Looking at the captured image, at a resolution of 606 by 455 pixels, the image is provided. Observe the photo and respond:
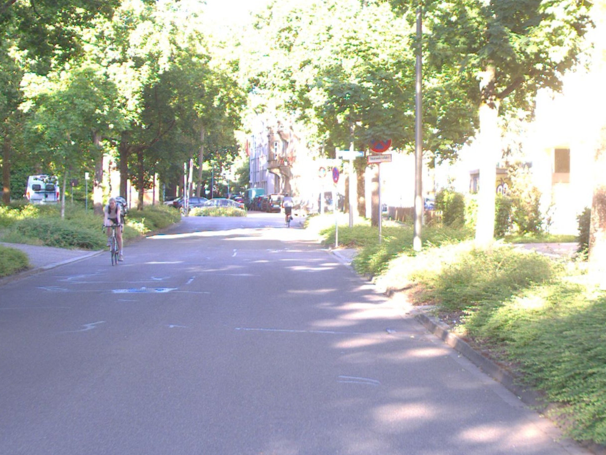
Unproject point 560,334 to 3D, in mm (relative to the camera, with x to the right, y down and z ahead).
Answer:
(2111, 872, 13987)

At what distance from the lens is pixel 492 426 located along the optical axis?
1158cm

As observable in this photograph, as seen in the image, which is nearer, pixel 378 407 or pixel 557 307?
pixel 378 407

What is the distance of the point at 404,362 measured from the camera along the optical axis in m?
16.2

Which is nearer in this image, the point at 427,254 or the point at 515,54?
the point at 515,54

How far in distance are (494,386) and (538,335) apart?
112cm

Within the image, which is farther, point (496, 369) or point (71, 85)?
point (71, 85)

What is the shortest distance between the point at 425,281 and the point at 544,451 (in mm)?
17415

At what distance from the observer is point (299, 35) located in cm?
5607

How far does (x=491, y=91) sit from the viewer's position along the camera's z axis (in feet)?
112

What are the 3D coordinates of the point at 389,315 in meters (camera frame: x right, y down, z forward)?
(1.14, 1.15, 22.65)

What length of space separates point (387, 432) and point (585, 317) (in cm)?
337

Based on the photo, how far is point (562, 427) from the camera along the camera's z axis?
38.5ft

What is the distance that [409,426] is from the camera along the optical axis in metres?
11.5

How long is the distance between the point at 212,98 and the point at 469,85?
41.4 metres

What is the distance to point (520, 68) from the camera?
3397 cm

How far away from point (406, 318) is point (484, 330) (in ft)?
12.4

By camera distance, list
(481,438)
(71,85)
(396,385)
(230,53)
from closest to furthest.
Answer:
(481,438)
(396,385)
(71,85)
(230,53)

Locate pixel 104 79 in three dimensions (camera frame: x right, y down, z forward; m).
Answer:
(-6.30, -4.65, 54.52)

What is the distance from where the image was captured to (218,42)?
74623mm

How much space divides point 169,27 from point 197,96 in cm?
893

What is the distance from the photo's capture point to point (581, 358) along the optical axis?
42.4 ft

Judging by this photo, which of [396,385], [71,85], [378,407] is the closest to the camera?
[378,407]
